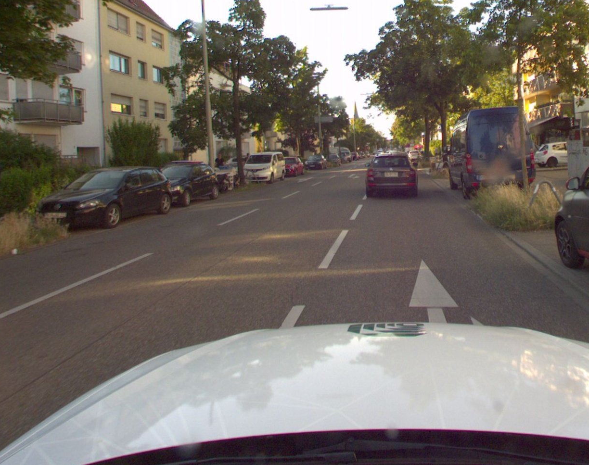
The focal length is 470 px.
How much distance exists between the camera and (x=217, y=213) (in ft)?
46.3

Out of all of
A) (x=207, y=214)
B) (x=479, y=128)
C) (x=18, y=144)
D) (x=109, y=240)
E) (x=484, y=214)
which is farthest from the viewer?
(x=18, y=144)

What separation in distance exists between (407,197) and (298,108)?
23176mm

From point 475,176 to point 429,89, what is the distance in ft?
48.1

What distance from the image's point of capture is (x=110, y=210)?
1270 centimetres

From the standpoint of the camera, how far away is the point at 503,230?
8.25 m

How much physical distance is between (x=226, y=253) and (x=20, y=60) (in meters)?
6.70

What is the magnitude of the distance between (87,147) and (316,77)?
1697 cm

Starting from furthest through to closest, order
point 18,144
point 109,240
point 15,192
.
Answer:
1. point 18,144
2. point 15,192
3. point 109,240

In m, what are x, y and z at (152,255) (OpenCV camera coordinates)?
(-2.21, 0.30, 8.33)

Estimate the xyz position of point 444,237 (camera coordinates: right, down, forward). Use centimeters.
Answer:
(263, 12, 795)

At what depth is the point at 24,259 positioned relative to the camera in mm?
9553

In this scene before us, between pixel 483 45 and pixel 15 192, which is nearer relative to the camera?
pixel 483 45

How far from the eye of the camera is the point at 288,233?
914 cm

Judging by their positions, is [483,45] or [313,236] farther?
[483,45]

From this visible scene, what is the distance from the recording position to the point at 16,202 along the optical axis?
621 inches

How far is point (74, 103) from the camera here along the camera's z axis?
29.3 metres

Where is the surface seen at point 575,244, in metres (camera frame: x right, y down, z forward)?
(3.38, 0.18, 5.23)

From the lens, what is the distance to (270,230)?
31.2ft

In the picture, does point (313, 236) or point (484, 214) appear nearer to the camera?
point (313, 236)

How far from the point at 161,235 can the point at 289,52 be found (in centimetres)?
1854

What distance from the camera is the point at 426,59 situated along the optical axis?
70.5 ft

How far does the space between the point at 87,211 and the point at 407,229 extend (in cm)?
765
